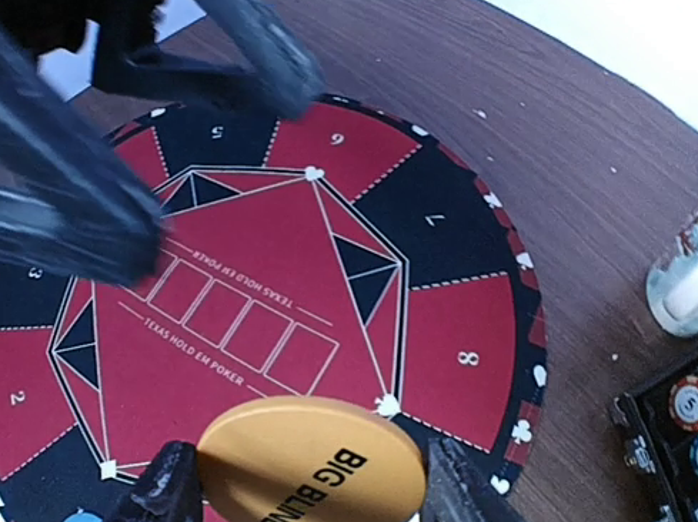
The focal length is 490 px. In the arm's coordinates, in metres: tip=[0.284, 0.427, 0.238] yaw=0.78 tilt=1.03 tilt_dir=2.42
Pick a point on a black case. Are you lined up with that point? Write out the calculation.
Black case: pixel (670, 481)
Going straight down, the gripper lands at: (311, 465)
Gap right in the picture ~ 0.206 m
Gap up in the picture ~ -0.031 m
Picture right, in the arm's axes = (cos(yaw), sin(yaw)) = (cos(0.78), sin(0.78)) = (0.711, 0.703)
Picture up, in the arm's axes = (-sin(yaw), cos(yaw)) = (-0.703, 0.711)
Move = gap right * picture right + gap up * picture up = 0.206 * (0.711, 0.703) + (-0.031) * (-0.703, 0.711) = (0.168, 0.123) m
New position = tip + move = (0.284, 0.427) + (0.168, 0.123) = (0.452, 0.550) m
Distance to move = sqrt(0.168**2 + 0.123**2) = 0.208 m
Lined up (within 0.02 m)? 0.208 >= 0.02, so no
